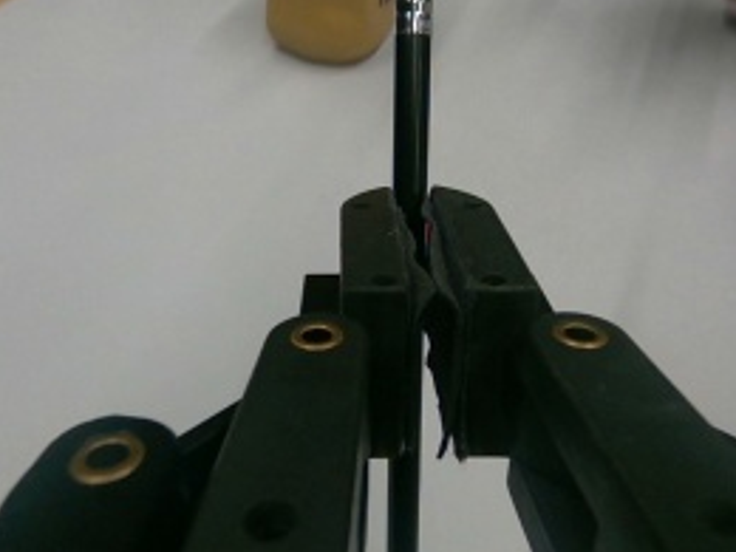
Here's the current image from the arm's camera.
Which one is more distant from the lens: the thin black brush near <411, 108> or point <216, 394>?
point <216, 394>
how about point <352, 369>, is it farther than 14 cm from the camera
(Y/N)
N
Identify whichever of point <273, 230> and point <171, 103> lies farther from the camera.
point <171, 103>
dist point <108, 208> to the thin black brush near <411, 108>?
22.1 cm
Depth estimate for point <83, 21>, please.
36.9 cm
